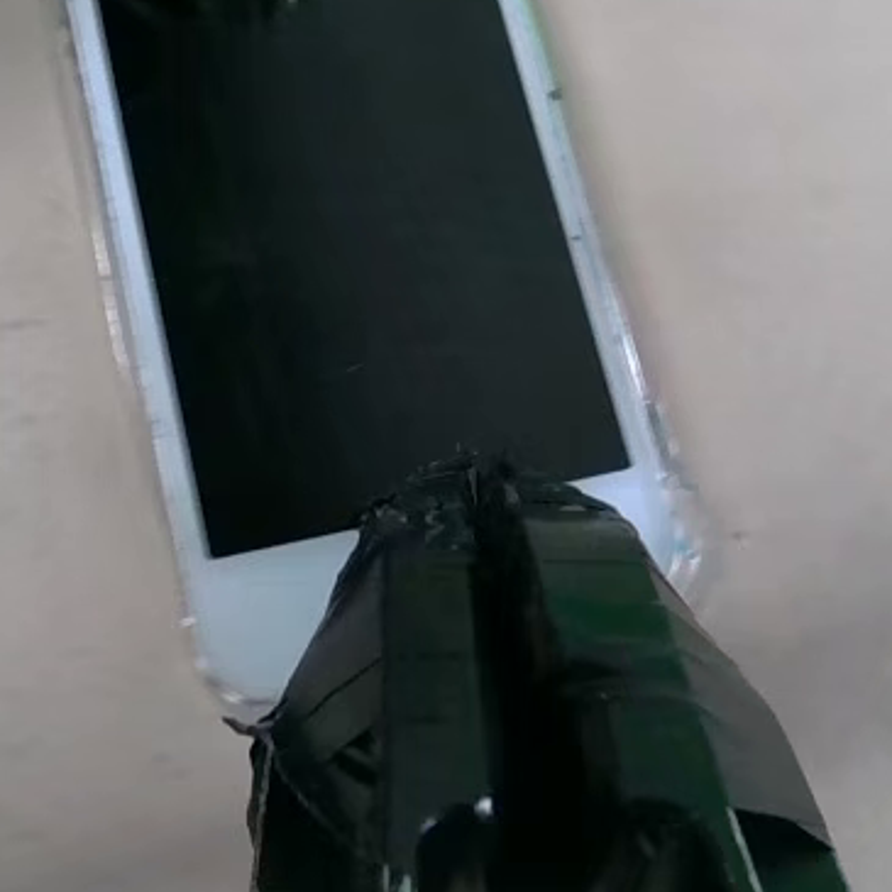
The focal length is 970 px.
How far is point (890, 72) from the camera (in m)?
0.115
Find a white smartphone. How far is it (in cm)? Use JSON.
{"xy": [362, 284], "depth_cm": 10.4}
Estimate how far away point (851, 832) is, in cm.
9.9
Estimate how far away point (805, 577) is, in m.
0.104
